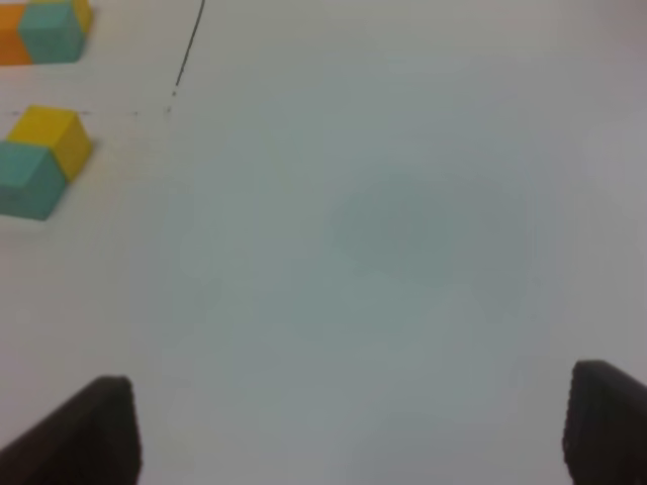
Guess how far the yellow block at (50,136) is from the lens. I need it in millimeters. I'd estimate 439 millimeters.
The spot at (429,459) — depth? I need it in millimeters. 332 millimeters or so.
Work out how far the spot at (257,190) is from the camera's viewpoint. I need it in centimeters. Close to 45.4 centimeters.
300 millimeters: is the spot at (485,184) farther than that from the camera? yes
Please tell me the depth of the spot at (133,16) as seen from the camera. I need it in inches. Roughly 23.3 inches.
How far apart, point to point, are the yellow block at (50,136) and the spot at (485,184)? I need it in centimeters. roughly 31.5 centimeters
